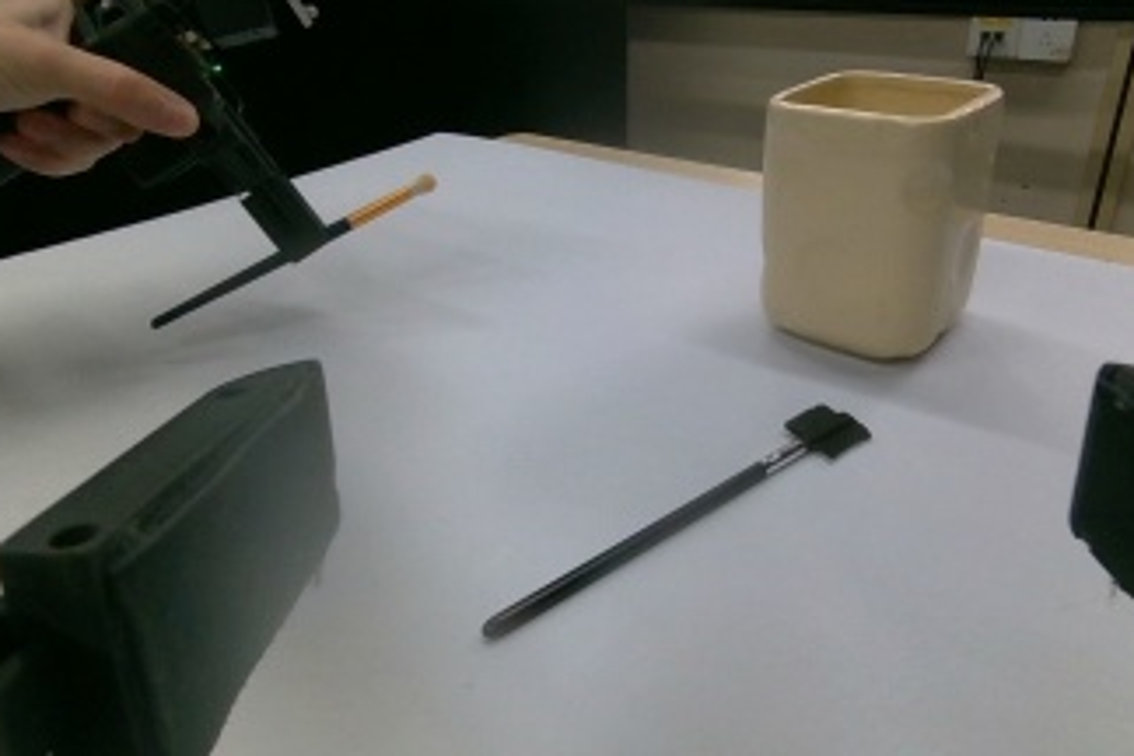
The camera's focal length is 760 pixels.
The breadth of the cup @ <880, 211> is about 9.6 centimetres.
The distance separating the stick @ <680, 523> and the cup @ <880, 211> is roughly 14.7 centimetres.
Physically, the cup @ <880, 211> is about 13.6 centimetres in length.
